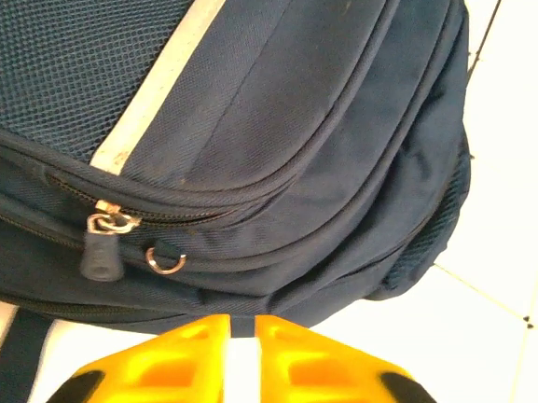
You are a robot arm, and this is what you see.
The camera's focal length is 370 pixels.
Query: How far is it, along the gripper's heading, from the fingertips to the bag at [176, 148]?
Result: 4.0 cm.
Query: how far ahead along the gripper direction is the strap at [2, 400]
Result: 4.5 cm.
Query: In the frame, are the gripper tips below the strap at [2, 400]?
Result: No.
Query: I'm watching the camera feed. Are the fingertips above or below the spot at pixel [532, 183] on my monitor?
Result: Below.
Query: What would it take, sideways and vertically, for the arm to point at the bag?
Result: 2.1 cm left, then 3.5 cm up.
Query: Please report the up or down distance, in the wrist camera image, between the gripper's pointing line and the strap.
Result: 9.3 cm down.
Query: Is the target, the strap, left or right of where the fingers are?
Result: Left.
